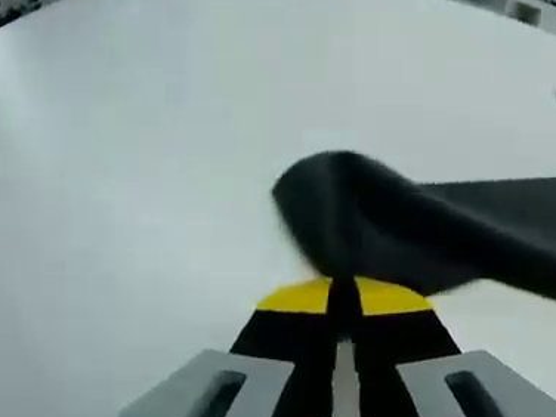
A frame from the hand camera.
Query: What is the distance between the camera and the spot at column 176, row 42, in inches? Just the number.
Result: 13.5
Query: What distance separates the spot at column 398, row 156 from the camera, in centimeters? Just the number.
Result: 18.7
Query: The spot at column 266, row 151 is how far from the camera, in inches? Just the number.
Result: 7.6
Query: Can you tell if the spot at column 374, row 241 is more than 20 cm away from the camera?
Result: Nope.
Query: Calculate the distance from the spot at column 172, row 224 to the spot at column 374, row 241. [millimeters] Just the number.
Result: 101
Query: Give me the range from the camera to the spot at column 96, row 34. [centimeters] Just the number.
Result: 41.3
